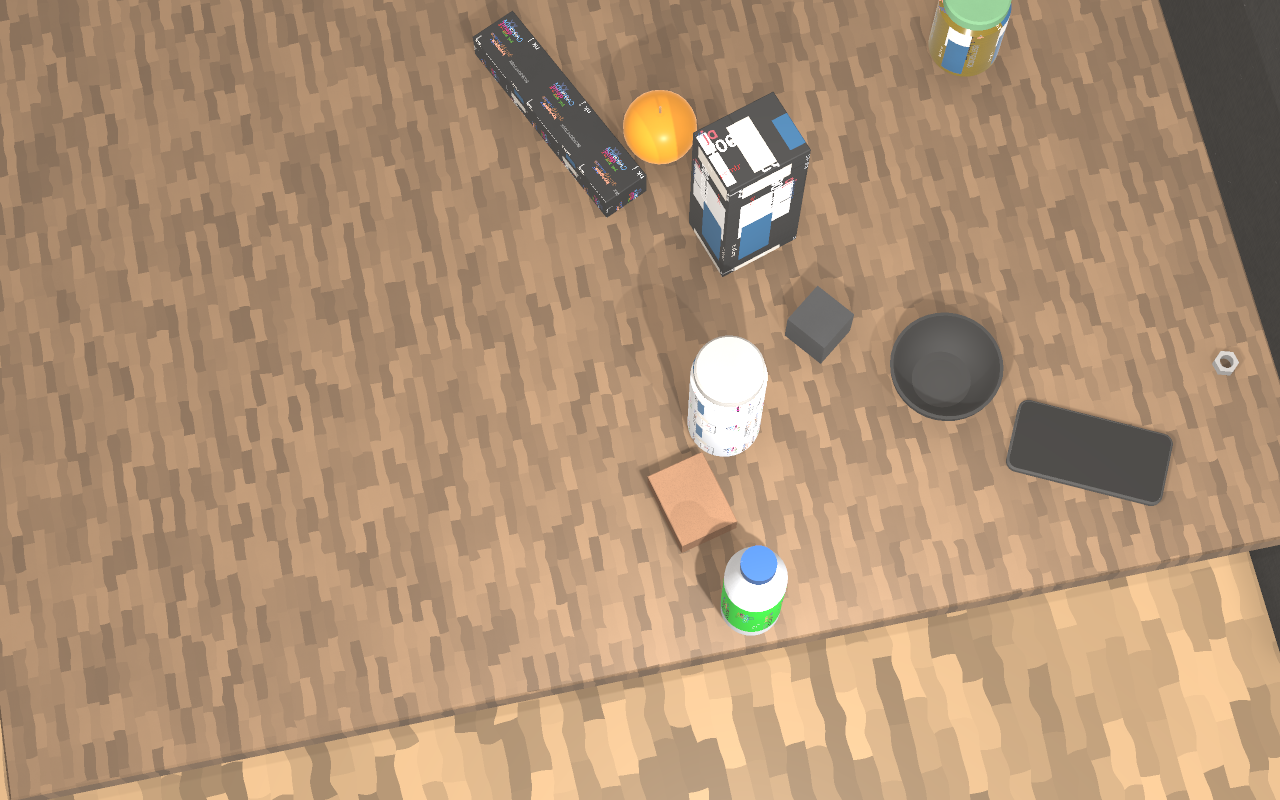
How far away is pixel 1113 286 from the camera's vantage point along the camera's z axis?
204.4 centimetres

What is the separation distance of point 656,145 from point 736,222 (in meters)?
0.14

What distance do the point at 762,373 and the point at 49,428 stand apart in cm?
65.4

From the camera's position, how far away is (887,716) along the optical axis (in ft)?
8.30

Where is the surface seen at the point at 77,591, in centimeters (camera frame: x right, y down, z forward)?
(-49.6, 16.9, 195.4)

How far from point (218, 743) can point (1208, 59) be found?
1.28 m

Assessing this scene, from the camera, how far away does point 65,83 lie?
83.12 inches

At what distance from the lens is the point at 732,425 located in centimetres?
190.0

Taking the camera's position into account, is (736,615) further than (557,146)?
No

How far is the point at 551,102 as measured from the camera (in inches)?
81.22

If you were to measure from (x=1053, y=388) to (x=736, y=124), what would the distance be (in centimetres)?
39.1

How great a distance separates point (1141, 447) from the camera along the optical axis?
1.99m

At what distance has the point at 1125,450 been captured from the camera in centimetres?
198.5

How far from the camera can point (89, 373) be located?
79.47 inches

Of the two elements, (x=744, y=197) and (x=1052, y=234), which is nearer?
(x=744, y=197)

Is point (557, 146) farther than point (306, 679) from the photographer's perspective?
Yes

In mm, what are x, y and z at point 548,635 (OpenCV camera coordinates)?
(-80, 206, 1941)
